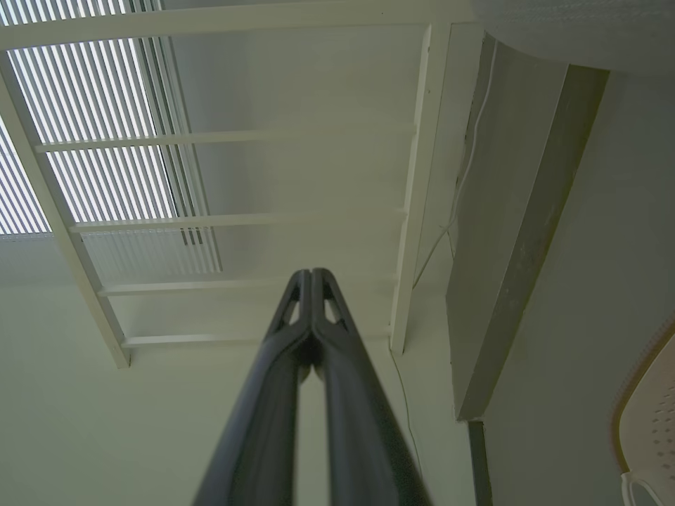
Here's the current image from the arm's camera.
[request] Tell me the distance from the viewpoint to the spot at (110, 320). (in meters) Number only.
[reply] 0.941
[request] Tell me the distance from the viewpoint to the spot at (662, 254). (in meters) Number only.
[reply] 0.496
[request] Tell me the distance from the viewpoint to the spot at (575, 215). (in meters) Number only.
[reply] 0.651
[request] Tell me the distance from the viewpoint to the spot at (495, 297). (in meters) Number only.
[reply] 0.798
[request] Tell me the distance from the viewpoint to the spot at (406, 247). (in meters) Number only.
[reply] 0.856
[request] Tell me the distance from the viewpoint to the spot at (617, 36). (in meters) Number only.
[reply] 0.195
